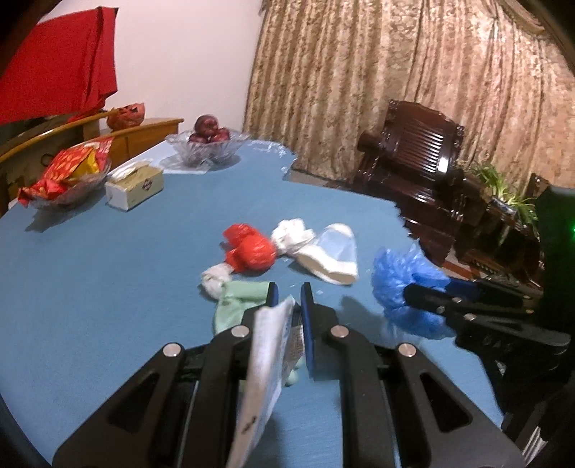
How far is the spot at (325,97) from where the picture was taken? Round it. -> 186 cm.
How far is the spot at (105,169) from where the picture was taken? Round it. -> 37 cm.
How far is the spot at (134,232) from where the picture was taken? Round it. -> 31 cm.
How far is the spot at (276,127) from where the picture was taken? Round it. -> 220 cm.
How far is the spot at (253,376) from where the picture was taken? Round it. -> 6 cm.
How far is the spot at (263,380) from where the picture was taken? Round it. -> 6 cm.
